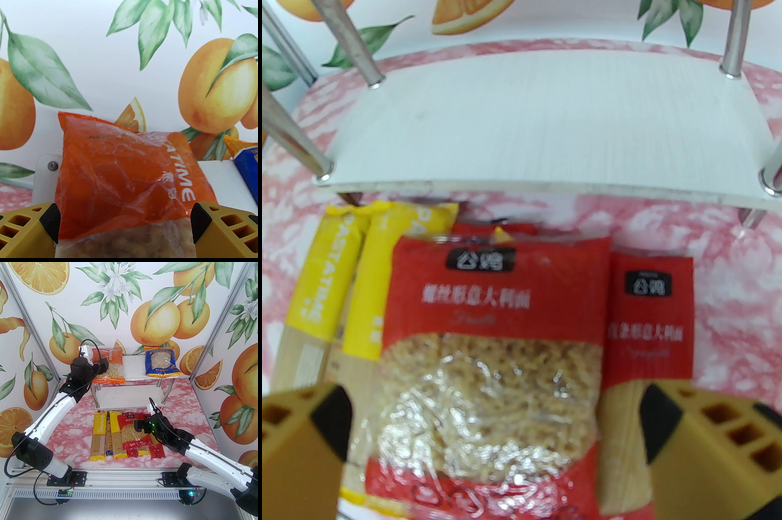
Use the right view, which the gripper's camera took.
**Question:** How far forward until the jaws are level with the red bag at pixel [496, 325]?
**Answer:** 4.4in from the fingertips.

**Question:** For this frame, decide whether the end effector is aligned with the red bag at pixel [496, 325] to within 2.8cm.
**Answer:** no

